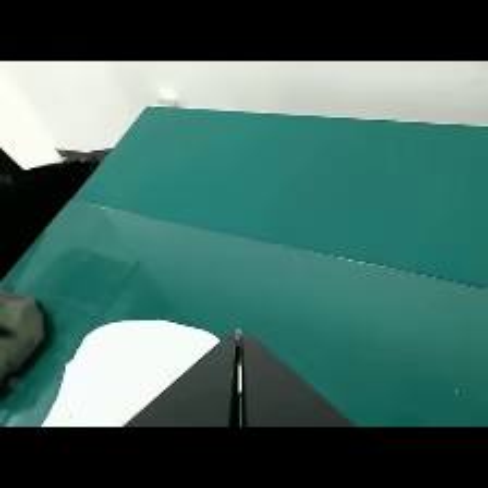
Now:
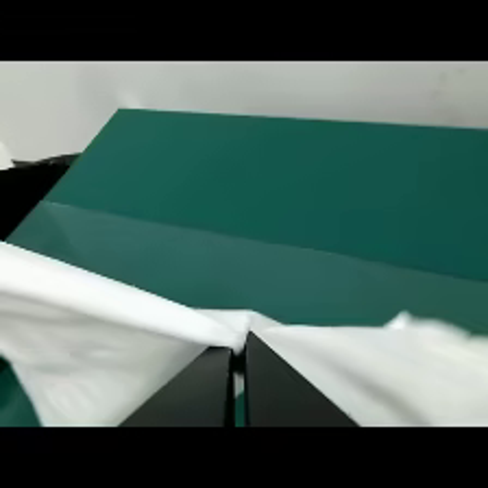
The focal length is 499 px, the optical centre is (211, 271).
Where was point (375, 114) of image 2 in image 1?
[415, 104]
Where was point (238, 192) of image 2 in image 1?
[263, 192]
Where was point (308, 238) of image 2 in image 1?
[331, 244]
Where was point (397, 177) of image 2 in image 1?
[431, 178]
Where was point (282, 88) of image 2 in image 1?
[315, 76]
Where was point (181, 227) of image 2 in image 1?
[204, 228]
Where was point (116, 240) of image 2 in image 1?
[140, 240]
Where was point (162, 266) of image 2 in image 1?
[183, 269]
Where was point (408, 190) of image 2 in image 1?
[441, 193]
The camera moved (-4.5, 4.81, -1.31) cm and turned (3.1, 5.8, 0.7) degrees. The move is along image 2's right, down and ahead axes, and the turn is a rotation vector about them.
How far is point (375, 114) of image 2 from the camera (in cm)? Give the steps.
Match in image 1: (415, 104)
Lens distortion: small
With the camera's turn undone = (415, 104) rotated by (-3.1, -5.8, -0.7) degrees = (354, 137)
Parallax in y = 137 - 114 = 23 px
Pixels from centre = 137 - 271 = -134 px
Depth = (focal length * move down - pixels from centre * move ahead) / parallax = (499 * 4.81 - (-134) * (-1.31)) / 23 = (2400.19 - 175.54) / 23 = 2224.65 / 23 = 96.7 cm
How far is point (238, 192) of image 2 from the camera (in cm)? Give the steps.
Match in image 1: (263, 192)
Lens distortion: small
With the camera's turn undone = (263, 192) rotated by (-3.1, -5.8, -0.7) degrees = (211, 220)
Parallax in y = 220 - 192 = 28 px
Pixels from centre = 220 - 271 = -51 px
Depth = (focal length * move down - pixels from centre * move ahead) / parallax = (499 * 4.81 - (-51) * (-1.31)) / 28 = (2400.19 - 66.81) / 28 = 2333.38 / 28 = 83.3 cm
